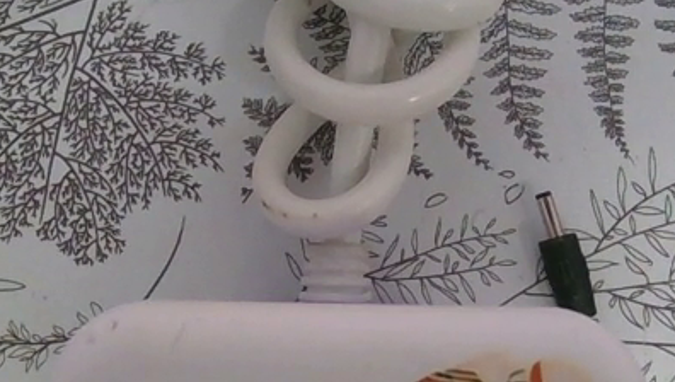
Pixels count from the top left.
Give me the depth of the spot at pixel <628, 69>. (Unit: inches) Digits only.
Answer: 6.4
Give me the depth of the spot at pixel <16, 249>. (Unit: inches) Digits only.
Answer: 6.2
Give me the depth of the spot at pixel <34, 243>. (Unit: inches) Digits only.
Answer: 6.2
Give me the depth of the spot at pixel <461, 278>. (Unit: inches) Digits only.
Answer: 6.1
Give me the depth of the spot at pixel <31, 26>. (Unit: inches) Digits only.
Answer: 6.6
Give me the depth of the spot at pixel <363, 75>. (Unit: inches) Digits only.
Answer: 5.3
